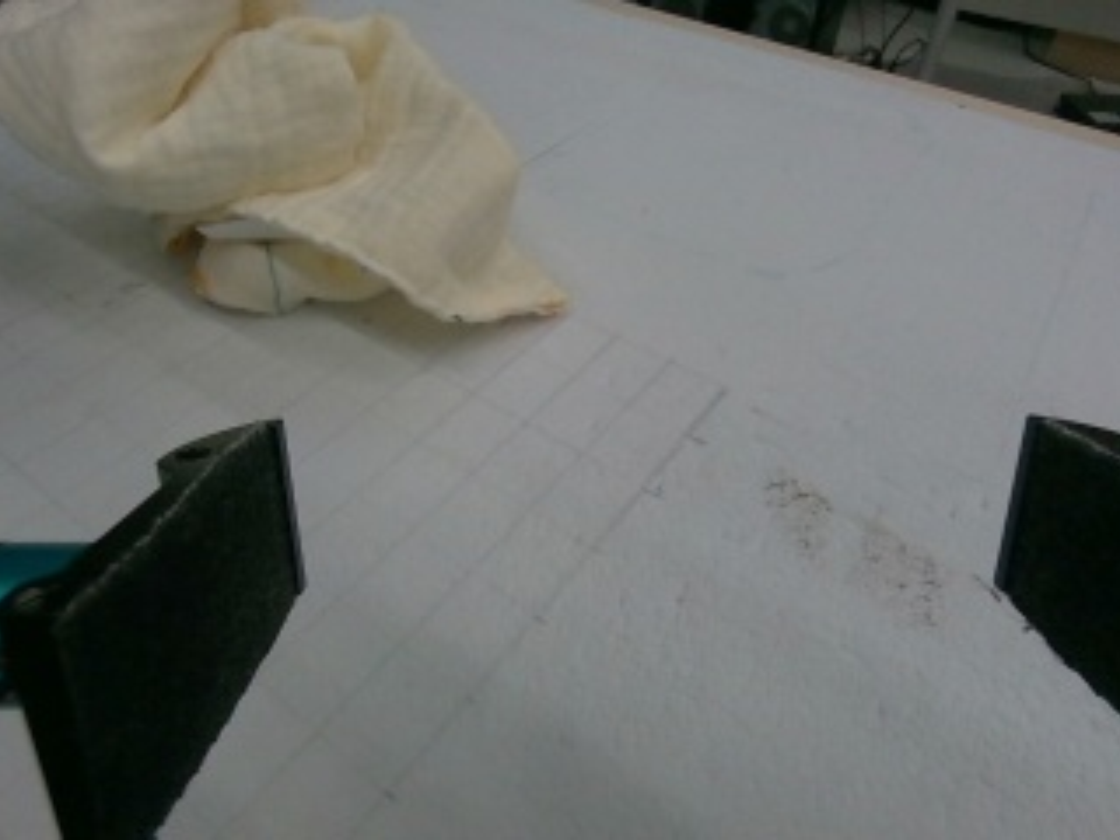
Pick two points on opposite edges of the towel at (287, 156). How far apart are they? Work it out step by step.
True size ≈ 13.7 cm
Opposite edges: (22, 143), (515, 168)
Size in pixels = √((515 - 22)² + (168 - 143)²) = 494 px
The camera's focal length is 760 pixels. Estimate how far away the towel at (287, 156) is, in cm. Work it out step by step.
Distance = focal length × true size / size in pixels = 760 × 13.7 / 494 = 21.1 cm
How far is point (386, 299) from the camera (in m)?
0.255
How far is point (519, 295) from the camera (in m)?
0.253
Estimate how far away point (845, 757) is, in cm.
15.5
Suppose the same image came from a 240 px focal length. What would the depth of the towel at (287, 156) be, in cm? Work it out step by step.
Distance = focal length × true size / size in pixels = 240 × 13.7 / 494 = 6.7 cm
